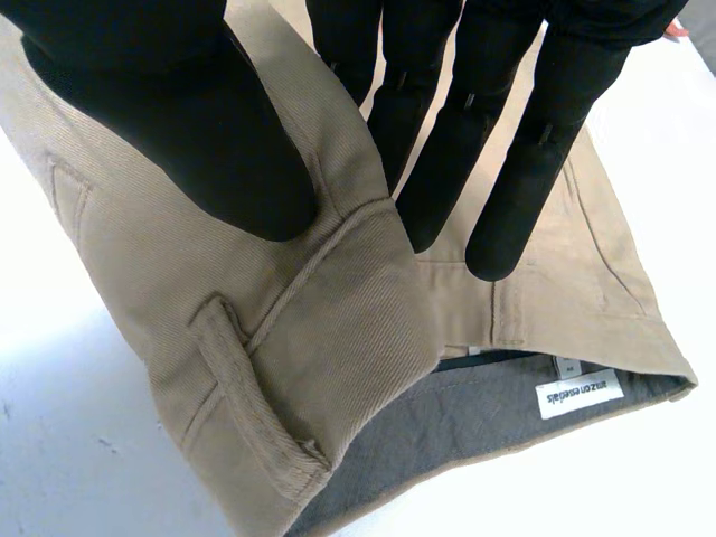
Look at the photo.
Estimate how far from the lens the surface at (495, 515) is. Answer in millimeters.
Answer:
234 mm
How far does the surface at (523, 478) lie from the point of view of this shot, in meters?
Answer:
0.246 m
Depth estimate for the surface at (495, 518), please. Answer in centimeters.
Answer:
23.4 cm
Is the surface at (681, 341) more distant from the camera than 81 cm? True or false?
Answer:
false
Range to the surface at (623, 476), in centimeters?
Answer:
27.1 cm
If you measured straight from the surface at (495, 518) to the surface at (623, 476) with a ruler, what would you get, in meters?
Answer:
0.100 m
